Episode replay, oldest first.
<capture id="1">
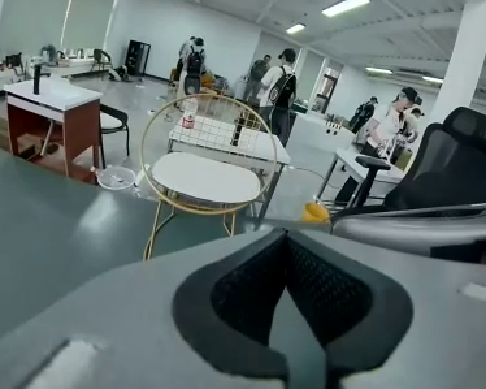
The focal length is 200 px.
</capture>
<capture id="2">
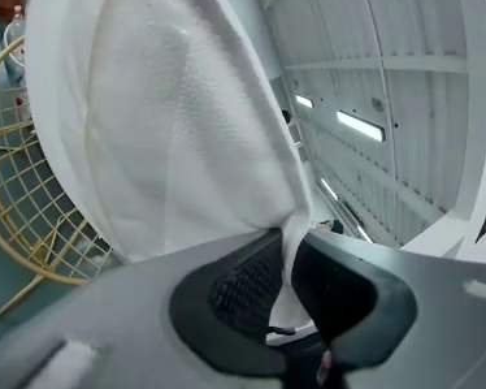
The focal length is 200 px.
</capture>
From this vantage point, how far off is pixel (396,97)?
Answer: 154 cm
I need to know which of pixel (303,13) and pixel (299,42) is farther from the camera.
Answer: pixel (299,42)
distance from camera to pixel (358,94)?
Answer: 227 cm
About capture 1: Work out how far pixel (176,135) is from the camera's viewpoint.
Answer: 95 cm
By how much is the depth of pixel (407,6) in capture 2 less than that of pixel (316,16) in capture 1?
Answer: 197 cm
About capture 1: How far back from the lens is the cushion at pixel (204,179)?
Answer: 70 cm
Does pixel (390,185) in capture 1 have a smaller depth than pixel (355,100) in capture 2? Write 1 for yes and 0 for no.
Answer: 1
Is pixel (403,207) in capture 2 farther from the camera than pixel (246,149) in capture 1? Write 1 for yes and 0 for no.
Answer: 1
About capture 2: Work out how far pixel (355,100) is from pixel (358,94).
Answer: 17 cm
